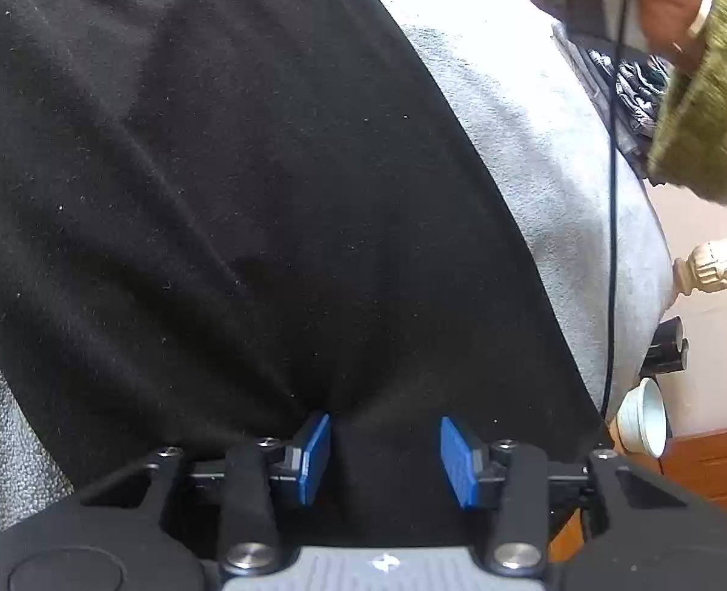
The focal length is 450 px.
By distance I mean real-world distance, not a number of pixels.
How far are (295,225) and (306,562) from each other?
0.419 feet

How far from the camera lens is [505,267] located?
0.746 feet

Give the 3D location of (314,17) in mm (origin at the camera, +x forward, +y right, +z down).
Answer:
(200, -26, -142)

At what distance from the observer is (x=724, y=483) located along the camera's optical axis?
1204 millimetres

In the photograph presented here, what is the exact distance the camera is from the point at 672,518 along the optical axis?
5.7 cm

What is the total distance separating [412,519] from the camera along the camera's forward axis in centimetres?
15.8

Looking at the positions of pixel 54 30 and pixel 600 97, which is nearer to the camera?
pixel 54 30

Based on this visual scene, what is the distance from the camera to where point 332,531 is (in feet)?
0.469

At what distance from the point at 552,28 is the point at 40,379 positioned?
2.231 feet

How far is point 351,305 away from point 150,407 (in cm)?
8.4

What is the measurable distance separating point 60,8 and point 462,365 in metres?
0.232

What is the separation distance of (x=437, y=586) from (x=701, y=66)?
0.292 m

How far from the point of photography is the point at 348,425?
160mm

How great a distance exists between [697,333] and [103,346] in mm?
1768

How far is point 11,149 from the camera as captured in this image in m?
0.109

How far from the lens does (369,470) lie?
15.6cm

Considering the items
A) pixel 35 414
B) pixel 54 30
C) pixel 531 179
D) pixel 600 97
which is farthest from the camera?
pixel 600 97

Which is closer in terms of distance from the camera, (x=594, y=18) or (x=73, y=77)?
(x=73, y=77)

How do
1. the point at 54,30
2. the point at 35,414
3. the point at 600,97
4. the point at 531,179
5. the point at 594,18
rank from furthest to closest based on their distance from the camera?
the point at 600,97 > the point at 531,179 > the point at 594,18 > the point at 54,30 > the point at 35,414

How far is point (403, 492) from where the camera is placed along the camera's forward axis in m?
0.160

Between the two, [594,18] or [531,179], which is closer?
[594,18]

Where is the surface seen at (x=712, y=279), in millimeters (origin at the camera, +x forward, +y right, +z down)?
(624, 609, -38)

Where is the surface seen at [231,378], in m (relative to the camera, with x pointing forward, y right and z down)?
(0.140, -0.043, 0.026)
